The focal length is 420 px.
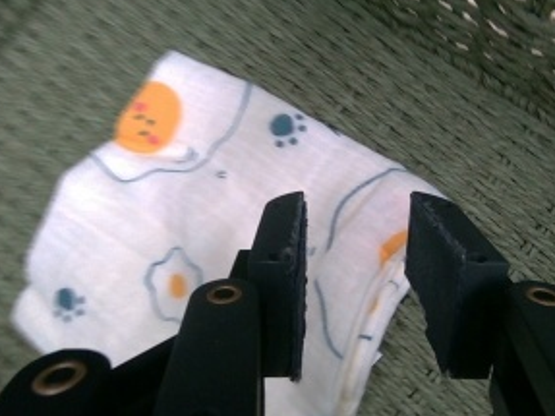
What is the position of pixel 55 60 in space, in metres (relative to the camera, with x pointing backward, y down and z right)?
(-0.224, -0.075, -0.112)

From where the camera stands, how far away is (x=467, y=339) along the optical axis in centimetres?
7.5

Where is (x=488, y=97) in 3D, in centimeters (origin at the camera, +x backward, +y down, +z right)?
(-17.4, -4.8, 9.2)

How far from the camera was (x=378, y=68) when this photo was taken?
186 millimetres

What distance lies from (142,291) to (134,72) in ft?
0.348

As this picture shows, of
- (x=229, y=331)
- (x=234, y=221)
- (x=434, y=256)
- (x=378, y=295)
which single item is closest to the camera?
(x=229, y=331)

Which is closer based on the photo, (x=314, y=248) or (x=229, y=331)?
(x=229, y=331)

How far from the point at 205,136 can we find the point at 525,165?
141 mm

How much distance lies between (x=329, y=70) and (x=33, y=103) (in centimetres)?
15.1

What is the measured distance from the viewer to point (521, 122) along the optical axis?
0.170 meters

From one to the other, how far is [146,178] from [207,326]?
0.148m

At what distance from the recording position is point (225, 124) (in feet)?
0.641

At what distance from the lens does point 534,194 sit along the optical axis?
0.166m

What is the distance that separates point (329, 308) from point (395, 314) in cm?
2.9

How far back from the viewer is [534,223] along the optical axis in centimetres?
16.5

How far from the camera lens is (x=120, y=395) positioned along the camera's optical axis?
0.063 metres

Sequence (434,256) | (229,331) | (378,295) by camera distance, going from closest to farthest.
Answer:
(229,331)
(434,256)
(378,295)

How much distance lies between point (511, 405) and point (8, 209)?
0.233 meters

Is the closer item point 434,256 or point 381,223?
point 434,256

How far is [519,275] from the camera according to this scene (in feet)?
0.539

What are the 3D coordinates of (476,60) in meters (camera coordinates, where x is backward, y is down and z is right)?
(-0.168, -0.062, 0.084)

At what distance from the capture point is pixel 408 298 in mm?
172
